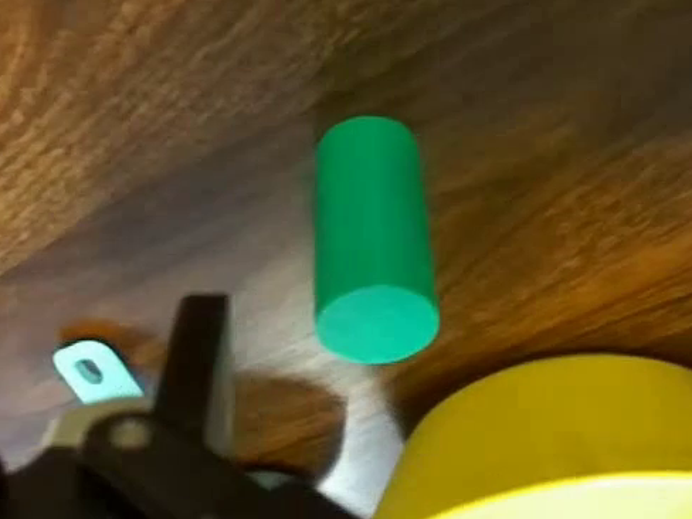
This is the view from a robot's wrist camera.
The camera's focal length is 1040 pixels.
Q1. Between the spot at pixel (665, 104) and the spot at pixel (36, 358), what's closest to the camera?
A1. The spot at pixel (665, 104).

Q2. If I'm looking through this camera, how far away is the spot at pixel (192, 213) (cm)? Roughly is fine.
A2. ~30cm.

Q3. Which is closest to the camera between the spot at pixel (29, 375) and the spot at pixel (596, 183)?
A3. The spot at pixel (596, 183).

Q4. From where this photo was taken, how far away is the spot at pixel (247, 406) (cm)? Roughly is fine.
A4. ~37cm.

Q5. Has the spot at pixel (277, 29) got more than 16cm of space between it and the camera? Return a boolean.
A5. True

